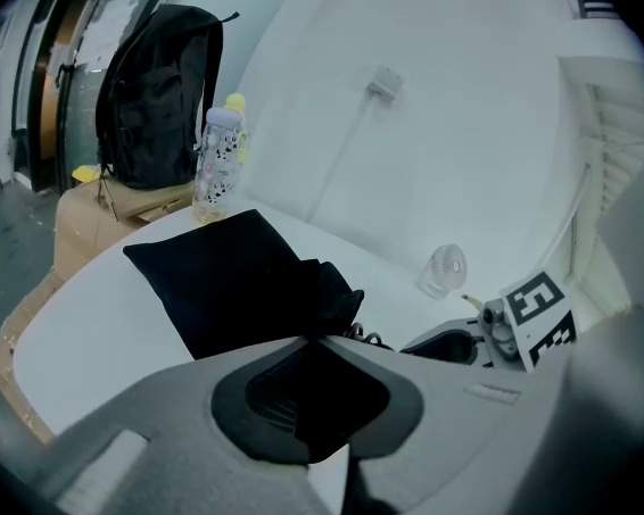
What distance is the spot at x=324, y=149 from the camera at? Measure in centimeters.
Roughly 46cm.
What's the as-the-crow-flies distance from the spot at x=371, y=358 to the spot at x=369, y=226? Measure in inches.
Roughly 22in.
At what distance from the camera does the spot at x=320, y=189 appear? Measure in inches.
Roughly 21in.
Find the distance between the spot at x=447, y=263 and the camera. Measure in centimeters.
Roughly 47cm.
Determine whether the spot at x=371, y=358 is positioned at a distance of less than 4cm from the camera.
No.
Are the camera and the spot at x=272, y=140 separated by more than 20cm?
Yes.
